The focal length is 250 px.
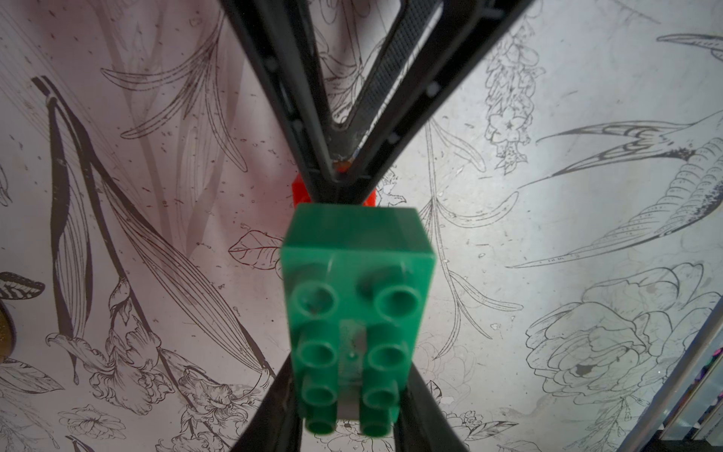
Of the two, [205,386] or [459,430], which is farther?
[459,430]

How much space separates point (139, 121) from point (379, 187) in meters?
0.141

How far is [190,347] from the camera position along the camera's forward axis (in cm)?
21.2

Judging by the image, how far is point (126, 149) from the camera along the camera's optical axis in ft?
0.486

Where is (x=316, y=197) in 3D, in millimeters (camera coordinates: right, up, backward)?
(-11, 8, -85)

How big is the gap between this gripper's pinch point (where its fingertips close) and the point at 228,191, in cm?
11.9

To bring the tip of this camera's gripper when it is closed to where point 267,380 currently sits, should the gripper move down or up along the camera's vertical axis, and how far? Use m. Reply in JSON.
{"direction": "down", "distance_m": 0.081}

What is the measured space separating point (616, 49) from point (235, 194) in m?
0.216

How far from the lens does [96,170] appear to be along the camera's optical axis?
15.3 centimetres

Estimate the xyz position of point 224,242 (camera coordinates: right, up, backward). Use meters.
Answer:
(-0.085, -0.013, -0.172)

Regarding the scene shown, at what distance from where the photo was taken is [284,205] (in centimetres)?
16.0

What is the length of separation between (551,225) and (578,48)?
9.2 cm

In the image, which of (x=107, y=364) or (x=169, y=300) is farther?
(x=107, y=364)

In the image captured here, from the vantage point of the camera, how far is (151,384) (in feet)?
0.757

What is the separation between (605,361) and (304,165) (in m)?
0.291

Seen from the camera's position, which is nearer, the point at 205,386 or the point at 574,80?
the point at 574,80

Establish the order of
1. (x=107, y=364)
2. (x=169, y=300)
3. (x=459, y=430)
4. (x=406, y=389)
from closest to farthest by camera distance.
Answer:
(x=406, y=389)
(x=169, y=300)
(x=107, y=364)
(x=459, y=430)

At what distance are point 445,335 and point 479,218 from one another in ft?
0.313

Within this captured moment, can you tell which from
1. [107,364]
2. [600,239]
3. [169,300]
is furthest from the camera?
[107,364]

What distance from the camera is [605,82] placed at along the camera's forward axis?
5.15 inches

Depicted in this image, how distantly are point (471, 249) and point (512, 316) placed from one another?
0.229ft

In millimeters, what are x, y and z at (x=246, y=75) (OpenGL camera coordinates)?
(-54, 72, -132)

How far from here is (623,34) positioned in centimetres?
12.3

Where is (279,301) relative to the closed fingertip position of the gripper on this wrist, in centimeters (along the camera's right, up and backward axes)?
(-5.3, -0.5, -9.5)

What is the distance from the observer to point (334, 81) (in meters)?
0.133

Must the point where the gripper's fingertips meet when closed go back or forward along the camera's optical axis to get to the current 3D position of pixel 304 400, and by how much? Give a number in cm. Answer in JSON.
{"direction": "back", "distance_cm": 2.7}

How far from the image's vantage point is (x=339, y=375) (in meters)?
0.067
